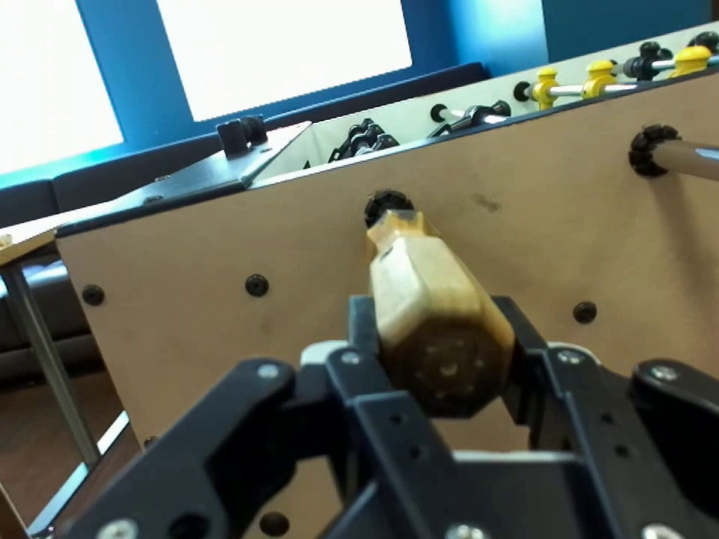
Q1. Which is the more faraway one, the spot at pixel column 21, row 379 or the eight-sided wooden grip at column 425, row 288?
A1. The spot at pixel column 21, row 379.

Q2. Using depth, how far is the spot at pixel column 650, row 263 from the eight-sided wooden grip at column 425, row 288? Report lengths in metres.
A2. 0.257 metres.

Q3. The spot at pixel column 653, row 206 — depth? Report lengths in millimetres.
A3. 330 millimetres.

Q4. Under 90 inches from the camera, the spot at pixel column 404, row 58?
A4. Nope.

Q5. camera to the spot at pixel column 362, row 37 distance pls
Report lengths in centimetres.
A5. 309.2 centimetres.

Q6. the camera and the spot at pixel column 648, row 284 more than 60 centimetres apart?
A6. Nope.

